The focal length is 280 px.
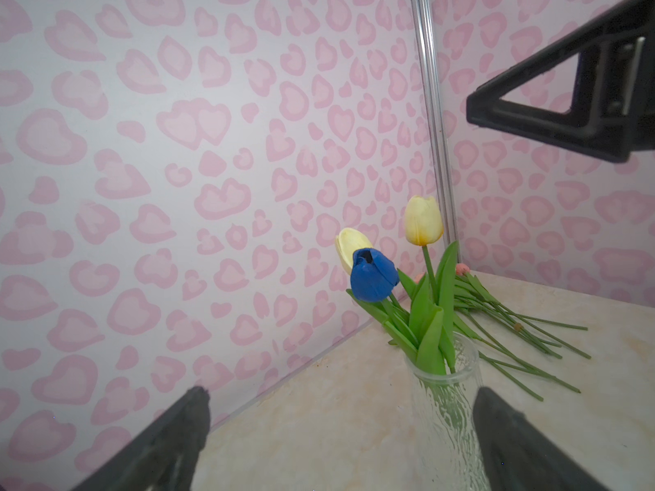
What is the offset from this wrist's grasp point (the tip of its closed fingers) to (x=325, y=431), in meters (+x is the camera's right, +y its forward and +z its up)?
(-0.005, 0.353, -0.231)

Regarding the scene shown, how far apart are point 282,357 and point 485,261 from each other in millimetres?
628

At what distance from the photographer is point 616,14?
4.45 inches

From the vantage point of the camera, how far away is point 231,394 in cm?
56.0

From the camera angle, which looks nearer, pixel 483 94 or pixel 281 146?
pixel 483 94

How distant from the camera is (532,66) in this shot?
0.14 m

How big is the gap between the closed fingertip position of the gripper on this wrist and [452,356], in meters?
0.21

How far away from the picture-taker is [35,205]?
0.40m

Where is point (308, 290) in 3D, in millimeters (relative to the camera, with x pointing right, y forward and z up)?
(-42, 628, -96)

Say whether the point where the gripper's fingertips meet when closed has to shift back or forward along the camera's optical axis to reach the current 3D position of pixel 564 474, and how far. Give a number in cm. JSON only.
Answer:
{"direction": "back", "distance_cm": 3.6}

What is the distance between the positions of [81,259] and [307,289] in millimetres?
389

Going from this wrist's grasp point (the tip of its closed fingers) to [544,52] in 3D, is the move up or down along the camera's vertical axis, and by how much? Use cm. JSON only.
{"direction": "up", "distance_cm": 14.1}

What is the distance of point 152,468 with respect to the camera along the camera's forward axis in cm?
6.9

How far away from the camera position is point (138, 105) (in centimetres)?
45.0

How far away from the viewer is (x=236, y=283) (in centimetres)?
54.6

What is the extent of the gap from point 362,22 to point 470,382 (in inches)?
28.31

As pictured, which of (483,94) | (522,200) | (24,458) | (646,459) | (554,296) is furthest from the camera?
(522,200)

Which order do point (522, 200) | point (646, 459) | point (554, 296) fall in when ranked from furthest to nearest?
point (522, 200) → point (554, 296) → point (646, 459)

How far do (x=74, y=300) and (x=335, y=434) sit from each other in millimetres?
443

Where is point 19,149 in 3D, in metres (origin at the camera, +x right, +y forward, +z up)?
(-0.419, 0.389, 0.123)

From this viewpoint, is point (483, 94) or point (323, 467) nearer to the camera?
point (483, 94)

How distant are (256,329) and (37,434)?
1.100ft

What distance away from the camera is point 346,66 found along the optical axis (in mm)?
625

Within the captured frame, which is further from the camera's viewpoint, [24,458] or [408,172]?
[408,172]

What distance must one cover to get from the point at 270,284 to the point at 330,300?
15.6cm

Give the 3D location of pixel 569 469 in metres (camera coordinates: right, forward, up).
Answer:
(0.053, 0.058, -0.046)

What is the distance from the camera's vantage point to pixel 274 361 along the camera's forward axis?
60.1cm
